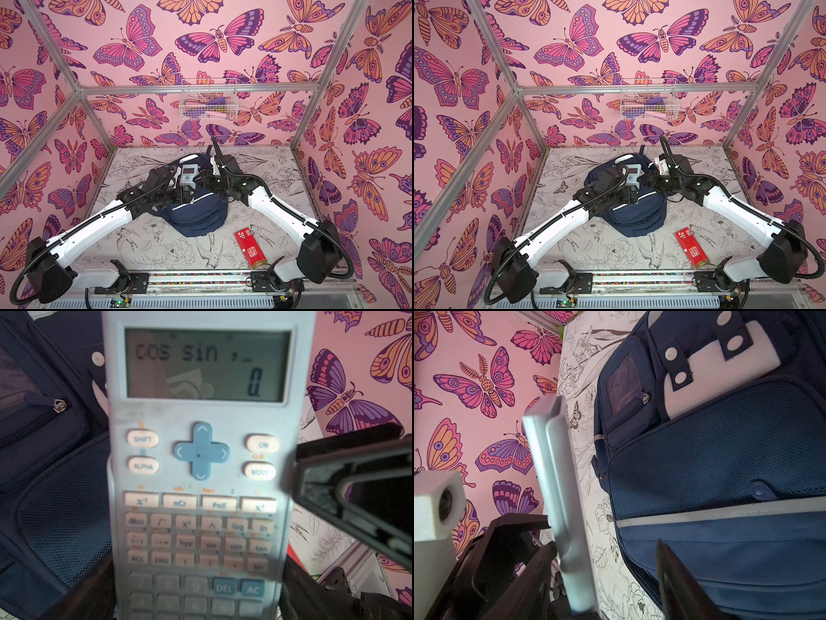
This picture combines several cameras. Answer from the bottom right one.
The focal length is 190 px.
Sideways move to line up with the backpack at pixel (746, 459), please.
right: 13.0 centimeters
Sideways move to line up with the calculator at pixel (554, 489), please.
left: 2.3 centimeters
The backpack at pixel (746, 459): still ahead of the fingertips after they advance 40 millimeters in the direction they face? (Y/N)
Y
